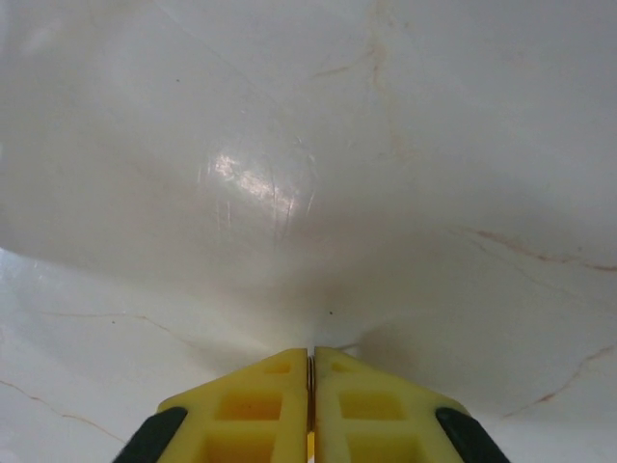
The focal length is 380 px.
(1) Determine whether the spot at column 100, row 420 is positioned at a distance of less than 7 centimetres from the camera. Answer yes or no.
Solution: No.
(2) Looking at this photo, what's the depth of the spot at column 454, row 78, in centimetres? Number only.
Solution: 6.2
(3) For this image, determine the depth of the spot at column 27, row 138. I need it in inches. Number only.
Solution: 3.5
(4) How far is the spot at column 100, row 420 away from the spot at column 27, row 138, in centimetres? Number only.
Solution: 10.4
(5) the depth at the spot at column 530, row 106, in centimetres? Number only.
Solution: 6.1
